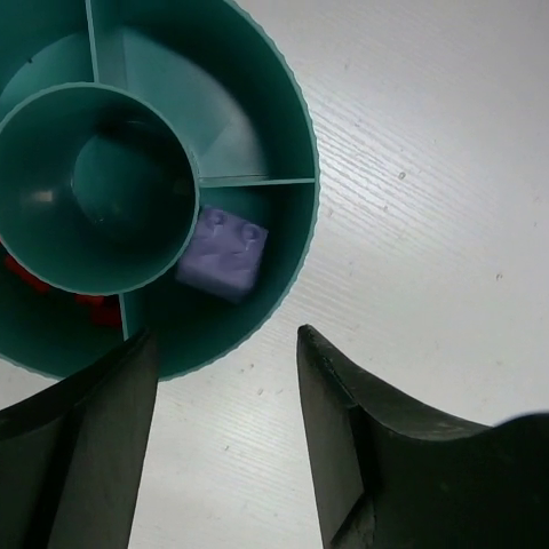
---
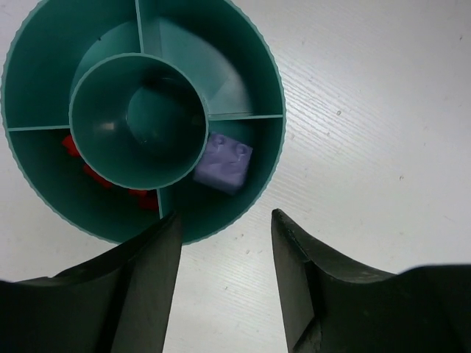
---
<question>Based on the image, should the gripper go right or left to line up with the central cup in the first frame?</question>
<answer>left</answer>
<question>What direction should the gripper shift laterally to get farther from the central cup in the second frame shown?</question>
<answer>right</answer>
